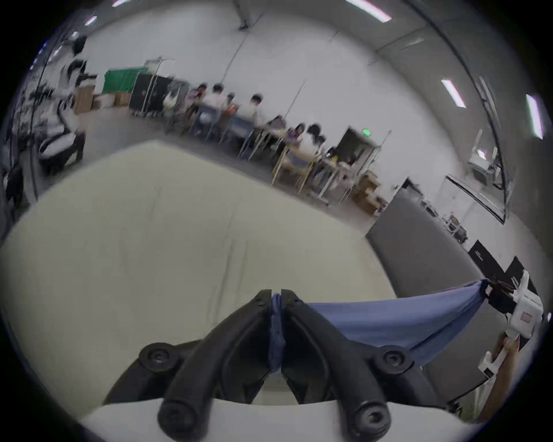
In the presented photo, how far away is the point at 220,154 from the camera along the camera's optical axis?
9.336 ft

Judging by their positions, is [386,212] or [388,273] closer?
[388,273]

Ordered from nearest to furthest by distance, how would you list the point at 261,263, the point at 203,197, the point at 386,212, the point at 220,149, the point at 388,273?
the point at 261,263 < the point at 203,197 < the point at 388,273 < the point at 386,212 < the point at 220,149

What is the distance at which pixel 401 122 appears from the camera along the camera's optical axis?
4.36 metres

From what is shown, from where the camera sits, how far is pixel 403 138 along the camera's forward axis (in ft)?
15.41

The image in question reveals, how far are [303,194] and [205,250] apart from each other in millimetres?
2784

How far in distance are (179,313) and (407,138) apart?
7911 millimetres

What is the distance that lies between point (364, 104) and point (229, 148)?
490.8 cm

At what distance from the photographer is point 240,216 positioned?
74.4cm

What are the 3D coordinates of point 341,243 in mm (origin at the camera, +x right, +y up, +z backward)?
(422, -144, -1003)

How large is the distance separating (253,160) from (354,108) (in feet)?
13.76

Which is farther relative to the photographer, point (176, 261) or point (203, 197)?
point (203, 197)

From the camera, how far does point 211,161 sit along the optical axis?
2.41m

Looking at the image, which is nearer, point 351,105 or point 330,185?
point 330,185

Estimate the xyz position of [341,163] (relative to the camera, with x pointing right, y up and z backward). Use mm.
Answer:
(1266, 1139, -2918)

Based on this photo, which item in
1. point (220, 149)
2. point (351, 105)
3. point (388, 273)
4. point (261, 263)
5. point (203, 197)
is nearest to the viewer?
point (261, 263)

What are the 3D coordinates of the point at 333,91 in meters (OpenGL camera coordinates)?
(1.876, 4.341, -4.103)

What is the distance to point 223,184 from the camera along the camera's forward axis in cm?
91.3

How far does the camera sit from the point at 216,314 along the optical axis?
365mm

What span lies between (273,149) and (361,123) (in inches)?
136.70

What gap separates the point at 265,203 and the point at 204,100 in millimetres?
2852

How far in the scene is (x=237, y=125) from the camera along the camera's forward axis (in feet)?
8.13

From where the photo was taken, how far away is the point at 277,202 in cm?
104.9
